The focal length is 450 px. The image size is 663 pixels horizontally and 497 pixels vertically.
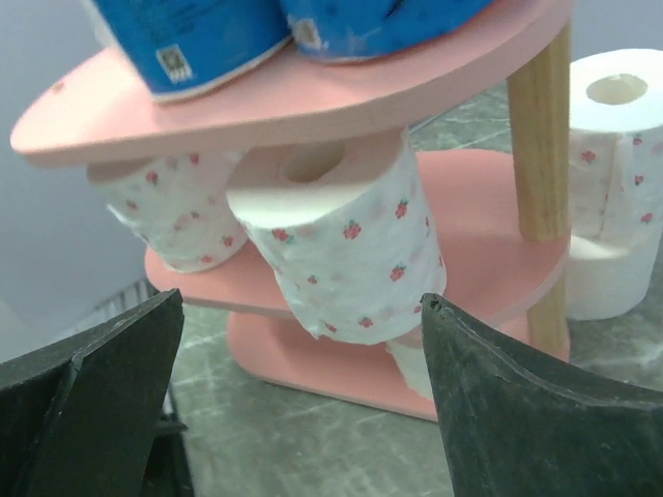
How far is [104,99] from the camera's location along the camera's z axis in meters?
0.303

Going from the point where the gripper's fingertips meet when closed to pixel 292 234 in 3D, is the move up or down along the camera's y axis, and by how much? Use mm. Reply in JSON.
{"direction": "up", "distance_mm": 25}

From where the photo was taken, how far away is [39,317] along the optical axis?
2.340ft

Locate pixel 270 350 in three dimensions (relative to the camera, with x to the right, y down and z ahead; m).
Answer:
(-0.073, 0.122, 0.535)

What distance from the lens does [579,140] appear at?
0.338m

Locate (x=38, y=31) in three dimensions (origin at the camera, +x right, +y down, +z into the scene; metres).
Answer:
(-0.346, -0.256, 0.512)

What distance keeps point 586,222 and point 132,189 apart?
37.8 cm

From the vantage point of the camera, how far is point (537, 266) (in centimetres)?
29.6

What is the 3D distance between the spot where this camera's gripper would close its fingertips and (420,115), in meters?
0.091

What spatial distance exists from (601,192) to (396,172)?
8.95 inches

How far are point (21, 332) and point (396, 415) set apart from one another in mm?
370

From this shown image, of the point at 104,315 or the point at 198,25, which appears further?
the point at 104,315

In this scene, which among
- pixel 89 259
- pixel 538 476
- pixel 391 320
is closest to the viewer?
pixel 538 476

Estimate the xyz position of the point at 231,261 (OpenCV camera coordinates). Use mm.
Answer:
(-91, 12, 405)

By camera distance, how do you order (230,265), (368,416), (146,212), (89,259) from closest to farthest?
(146,212) → (230,265) → (368,416) → (89,259)

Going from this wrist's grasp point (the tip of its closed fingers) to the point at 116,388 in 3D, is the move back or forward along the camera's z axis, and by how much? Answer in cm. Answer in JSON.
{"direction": "back", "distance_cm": 4.8}

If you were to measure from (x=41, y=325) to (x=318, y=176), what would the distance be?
681mm

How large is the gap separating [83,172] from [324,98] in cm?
55.6

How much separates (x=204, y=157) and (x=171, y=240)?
78 mm

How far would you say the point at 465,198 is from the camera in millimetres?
357

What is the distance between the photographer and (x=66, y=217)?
0.647m

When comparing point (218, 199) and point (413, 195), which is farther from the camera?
point (218, 199)

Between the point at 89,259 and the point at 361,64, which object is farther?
the point at 89,259

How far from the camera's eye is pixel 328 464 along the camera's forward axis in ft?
1.485

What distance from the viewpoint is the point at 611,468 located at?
0.056 m

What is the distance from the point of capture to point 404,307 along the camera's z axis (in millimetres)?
276

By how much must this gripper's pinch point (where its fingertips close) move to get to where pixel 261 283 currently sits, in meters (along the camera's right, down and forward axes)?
(-0.048, 0.011, 0.226)
